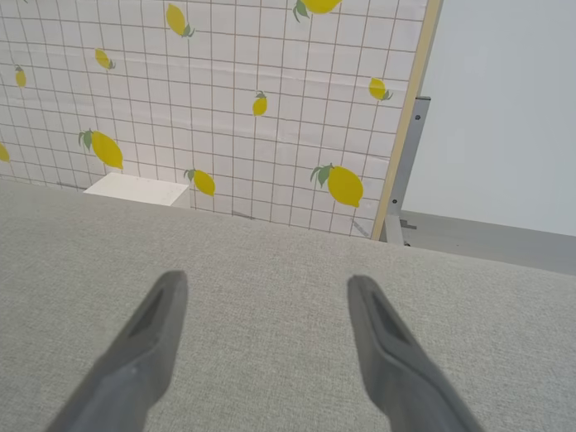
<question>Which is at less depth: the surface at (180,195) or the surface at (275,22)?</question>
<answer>the surface at (275,22)</answer>
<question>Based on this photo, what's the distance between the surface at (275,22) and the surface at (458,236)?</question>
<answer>approx. 70.8 cm</answer>
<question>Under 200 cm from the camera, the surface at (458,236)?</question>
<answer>yes</answer>
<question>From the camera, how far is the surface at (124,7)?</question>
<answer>approx. 82.2 cm</answer>
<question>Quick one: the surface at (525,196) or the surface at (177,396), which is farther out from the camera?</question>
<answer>the surface at (525,196)</answer>
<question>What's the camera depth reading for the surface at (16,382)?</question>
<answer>approx. 23.3 cm</answer>
